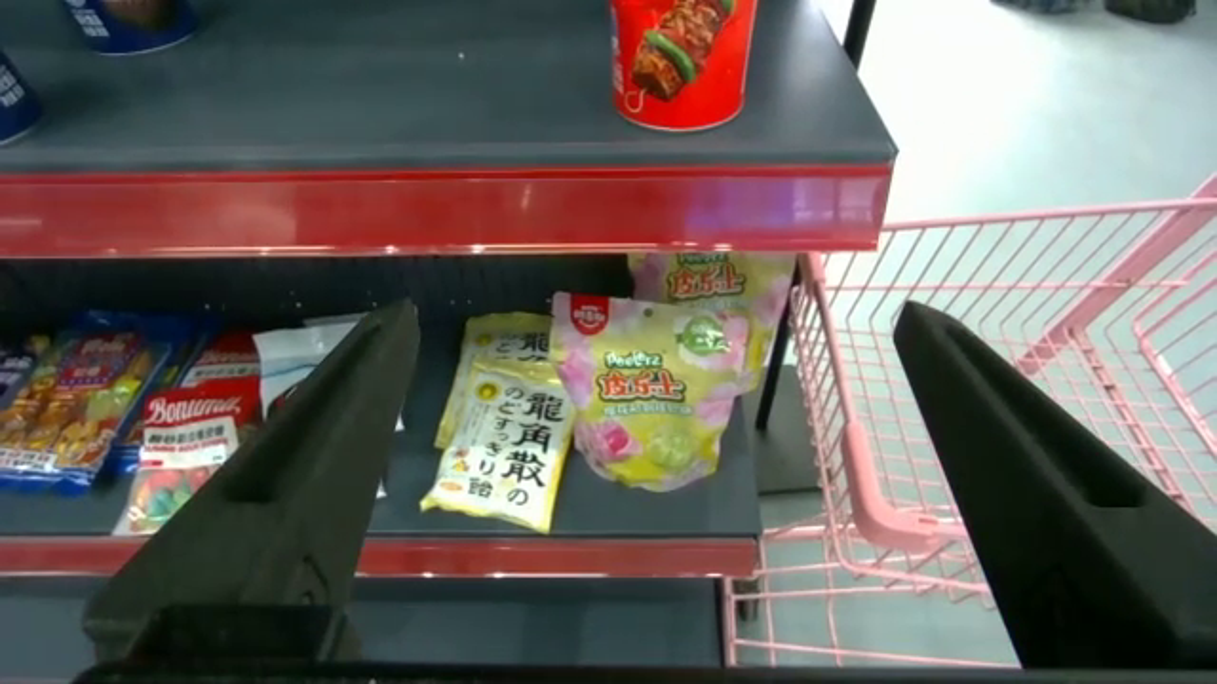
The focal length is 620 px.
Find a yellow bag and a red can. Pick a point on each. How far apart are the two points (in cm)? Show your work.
Yellow bag: at (514, 428), depth: about 66.7 cm
Red can: at (683, 57), depth: about 27.0 cm
Gap in the image plane: about 25.6 cm
Depth gap = 66.7 - 27.0 = 39.7 cm
Distance = sqrt(gap in the image plane^2 + depth gap^2) = sqrt(25.6^2 + 39.7^2) = 47.2 cm
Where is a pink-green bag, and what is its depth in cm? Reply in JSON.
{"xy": [645, 380], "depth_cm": 56.0}
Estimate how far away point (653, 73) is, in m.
0.28
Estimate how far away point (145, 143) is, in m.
0.30
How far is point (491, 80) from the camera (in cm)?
33.9
